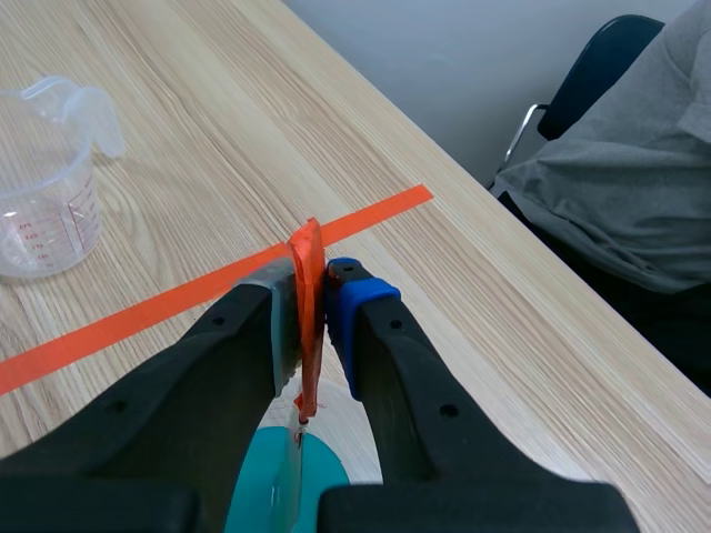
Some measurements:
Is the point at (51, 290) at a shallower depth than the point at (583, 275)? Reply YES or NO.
YES.
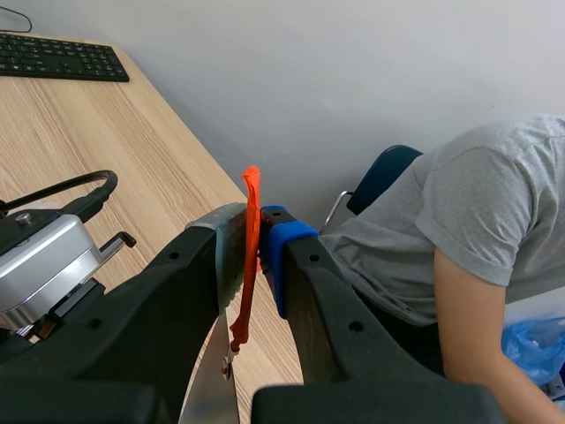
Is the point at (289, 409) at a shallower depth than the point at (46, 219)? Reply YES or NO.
YES.
